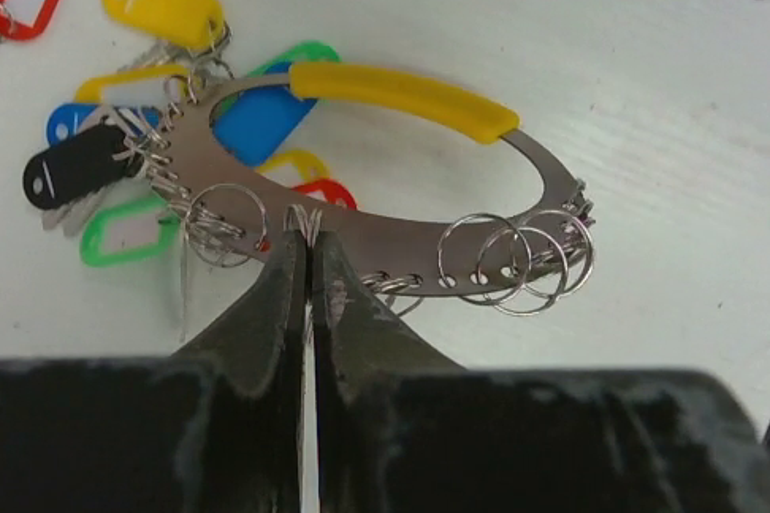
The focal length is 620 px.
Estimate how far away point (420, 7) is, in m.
0.231
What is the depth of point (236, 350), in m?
0.080
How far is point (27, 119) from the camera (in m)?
0.233
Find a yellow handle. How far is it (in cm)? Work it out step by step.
Pixel: (434, 102)
Endpoints: (291, 69), (517, 126)
Apparent size = sqrt((517 - 291)^2 + (126 - 69)^2) = 233 px
Physical size ≈ 7.8 cm
Depth = focal length * physical size / apparent size = 620 * 7.8 / 233 = 20.8 cm
